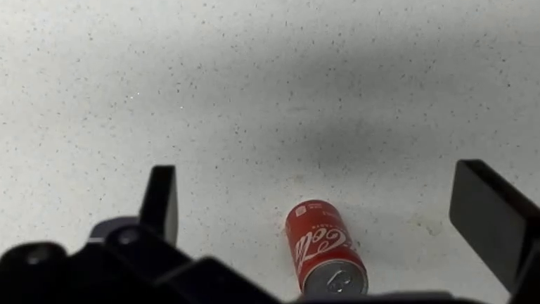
How much distance separates the camera from point 49,148? 47.2 cm.
If I'm looking through this camera, how far away is point 284,39? 45.6 cm.
I need to know: is point 271,84 over 20 cm from the camera? Reply YES or NO. YES.
For this image, determine the depth of point 22,84. 44.6 cm.
how about point 339,143, is it farther than 30 cm from the camera
Reply YES or NO. YES.
How far is point 363,101 from me, looking through this camera? 48.6 cm.
Give an estimate of the distance between point 213,4 and point 271,84. 8.9 cm.
